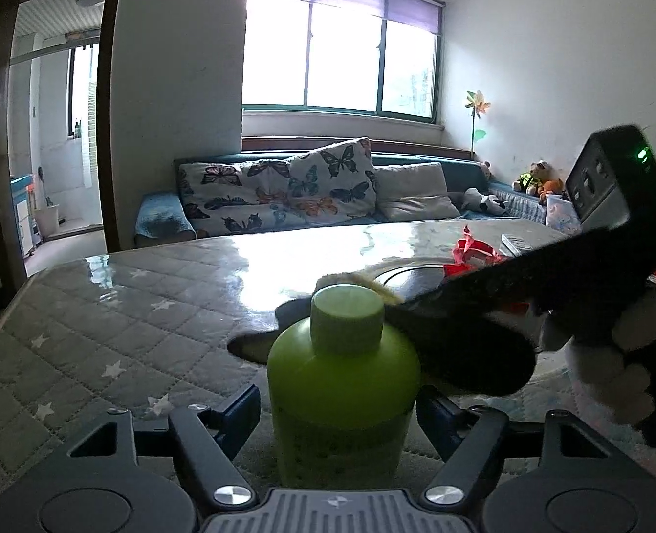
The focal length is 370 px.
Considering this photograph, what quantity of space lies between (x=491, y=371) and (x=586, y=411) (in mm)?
166

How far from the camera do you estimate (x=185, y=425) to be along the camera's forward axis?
0.292 ft

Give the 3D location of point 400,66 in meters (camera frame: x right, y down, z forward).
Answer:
(0.620, -1.785, 2.842)

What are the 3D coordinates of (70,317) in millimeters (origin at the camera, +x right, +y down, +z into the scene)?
(-284, 47, 326)

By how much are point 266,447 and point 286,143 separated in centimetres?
224.8

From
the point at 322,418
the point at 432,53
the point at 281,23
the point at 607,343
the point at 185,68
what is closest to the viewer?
the point at 322,418

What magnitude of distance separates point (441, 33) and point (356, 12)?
86.7 centimetres

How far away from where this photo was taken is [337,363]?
118 millimetres

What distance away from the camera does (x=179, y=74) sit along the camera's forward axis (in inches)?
63.28

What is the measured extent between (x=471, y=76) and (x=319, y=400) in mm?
3220

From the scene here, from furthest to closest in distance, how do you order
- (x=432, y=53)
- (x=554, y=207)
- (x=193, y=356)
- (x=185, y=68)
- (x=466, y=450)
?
(x=432, y=53) > (x=554, y=207) > (x=185, y=68) > (x=193, y=356) > (x=466, y=450)

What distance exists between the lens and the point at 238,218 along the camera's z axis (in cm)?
161.6

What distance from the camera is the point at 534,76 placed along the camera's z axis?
204.6 centimetres

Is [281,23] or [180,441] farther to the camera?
[281,23]

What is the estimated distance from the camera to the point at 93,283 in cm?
40.5

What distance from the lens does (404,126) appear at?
2947 mm

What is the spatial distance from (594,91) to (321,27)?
204.1 cm

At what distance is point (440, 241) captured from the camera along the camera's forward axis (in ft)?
2.028

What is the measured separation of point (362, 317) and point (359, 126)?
2.916 m

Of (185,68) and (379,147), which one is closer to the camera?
(185,68)

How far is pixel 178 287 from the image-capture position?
403 mm

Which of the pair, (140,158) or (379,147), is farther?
(379,147)

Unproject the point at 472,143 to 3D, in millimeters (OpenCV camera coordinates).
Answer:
(1184, -1049, 2754)
